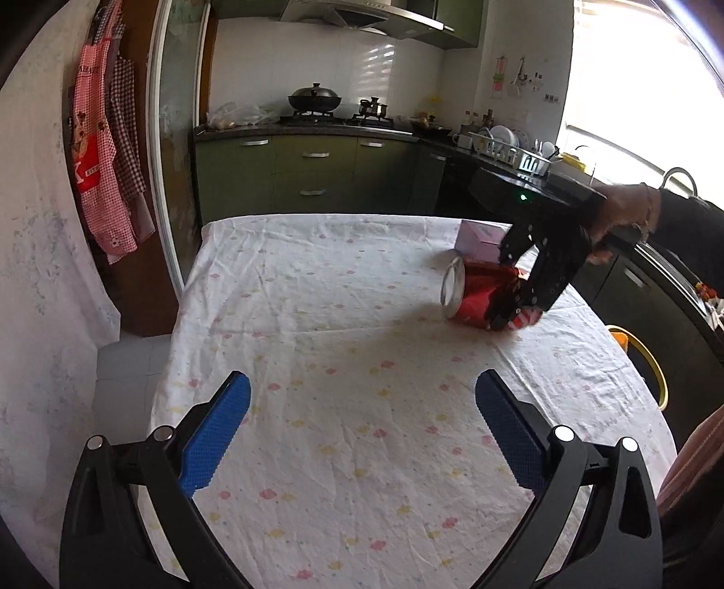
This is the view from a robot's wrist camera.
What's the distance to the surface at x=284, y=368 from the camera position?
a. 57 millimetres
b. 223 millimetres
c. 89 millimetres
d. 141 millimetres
b.

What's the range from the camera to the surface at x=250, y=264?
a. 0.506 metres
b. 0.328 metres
b.

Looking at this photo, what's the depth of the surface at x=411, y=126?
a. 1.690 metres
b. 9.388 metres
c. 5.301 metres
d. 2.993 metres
a.

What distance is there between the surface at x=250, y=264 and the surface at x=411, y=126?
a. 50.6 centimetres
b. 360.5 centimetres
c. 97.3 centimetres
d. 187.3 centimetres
d.

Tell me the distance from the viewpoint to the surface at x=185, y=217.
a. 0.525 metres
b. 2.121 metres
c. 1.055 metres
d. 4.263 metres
c.

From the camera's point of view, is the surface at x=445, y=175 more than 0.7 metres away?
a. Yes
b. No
a.

